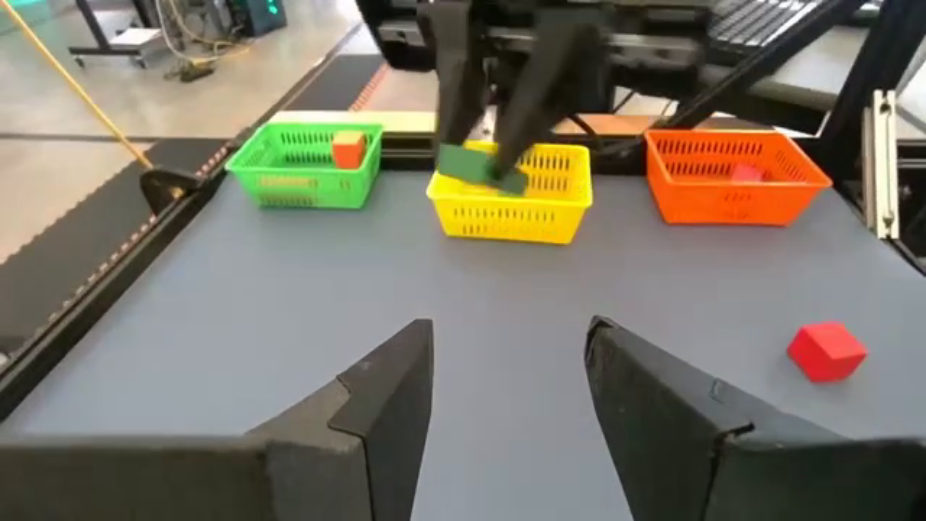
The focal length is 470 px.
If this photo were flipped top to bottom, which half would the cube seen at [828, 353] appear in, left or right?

right

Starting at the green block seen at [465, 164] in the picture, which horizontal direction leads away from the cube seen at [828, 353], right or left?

left

